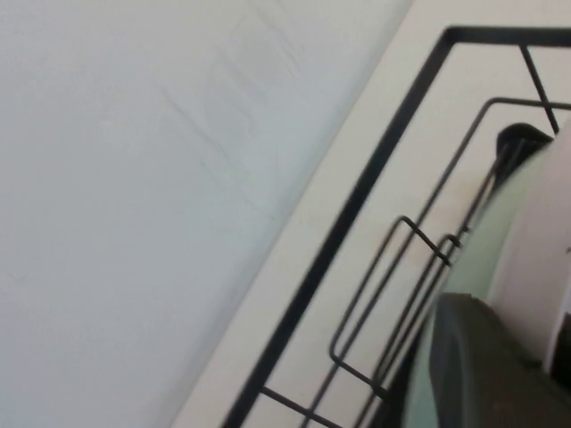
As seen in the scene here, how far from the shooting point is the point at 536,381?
0.261 ft

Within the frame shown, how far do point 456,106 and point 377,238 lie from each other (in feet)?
0.43

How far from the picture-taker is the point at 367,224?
1.524 feet

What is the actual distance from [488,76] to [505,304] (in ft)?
1.32

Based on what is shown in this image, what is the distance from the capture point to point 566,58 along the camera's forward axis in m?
0.41

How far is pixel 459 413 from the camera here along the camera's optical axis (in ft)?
0.23

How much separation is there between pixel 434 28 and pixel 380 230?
0.21 metres

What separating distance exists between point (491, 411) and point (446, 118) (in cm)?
42.5

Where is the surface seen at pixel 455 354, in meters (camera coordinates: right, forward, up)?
(0.028, 0.086, -0.021)

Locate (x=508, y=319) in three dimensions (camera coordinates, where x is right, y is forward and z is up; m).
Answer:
(0.042, 0.099, -0.018)

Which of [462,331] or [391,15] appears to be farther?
[391,15]

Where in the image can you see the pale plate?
(535, 268)

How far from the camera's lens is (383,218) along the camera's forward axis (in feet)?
1.50

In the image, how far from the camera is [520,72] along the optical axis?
1.421 ft

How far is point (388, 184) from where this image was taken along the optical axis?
470 mm

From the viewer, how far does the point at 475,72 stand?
0.46m
